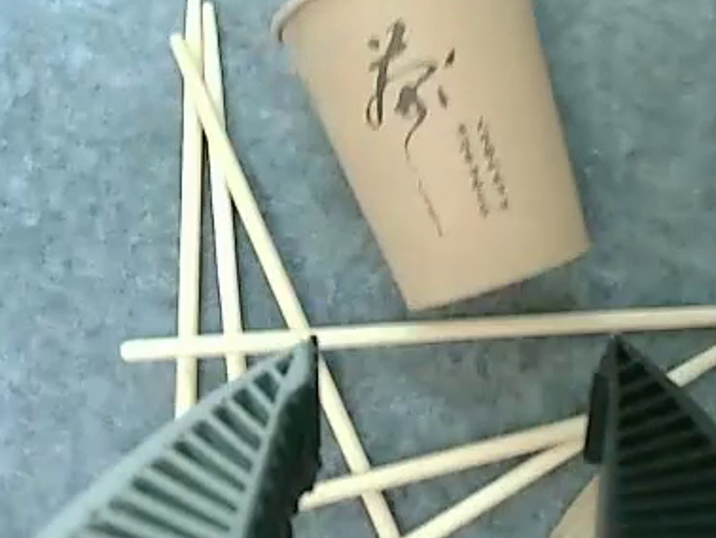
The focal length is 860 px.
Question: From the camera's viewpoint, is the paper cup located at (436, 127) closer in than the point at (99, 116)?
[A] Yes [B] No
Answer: A

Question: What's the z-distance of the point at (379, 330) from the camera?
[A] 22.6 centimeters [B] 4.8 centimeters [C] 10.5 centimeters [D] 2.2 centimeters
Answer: A

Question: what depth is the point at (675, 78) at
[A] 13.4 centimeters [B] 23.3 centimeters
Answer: B

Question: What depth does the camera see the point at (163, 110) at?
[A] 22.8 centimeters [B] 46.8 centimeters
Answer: A

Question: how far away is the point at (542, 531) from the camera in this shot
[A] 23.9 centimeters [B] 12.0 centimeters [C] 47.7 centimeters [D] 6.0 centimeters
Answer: A

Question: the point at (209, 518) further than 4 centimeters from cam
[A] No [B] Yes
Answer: B

